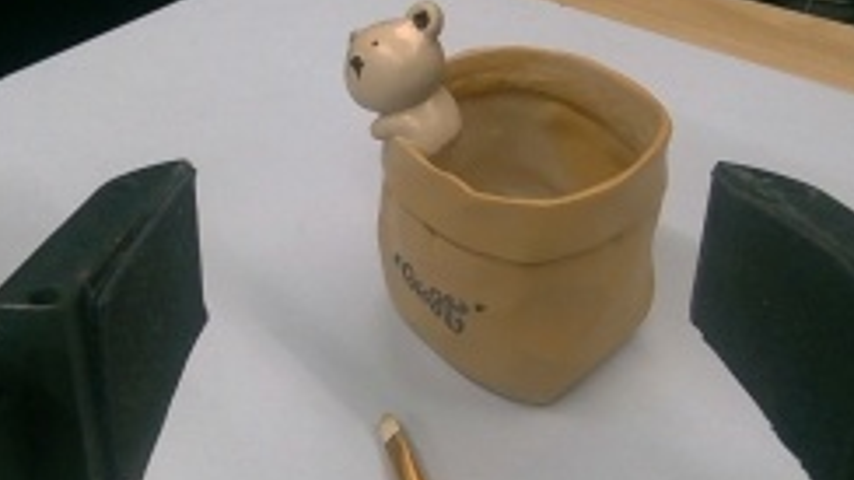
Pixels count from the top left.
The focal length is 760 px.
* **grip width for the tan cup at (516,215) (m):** 0.07
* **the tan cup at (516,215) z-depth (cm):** 18
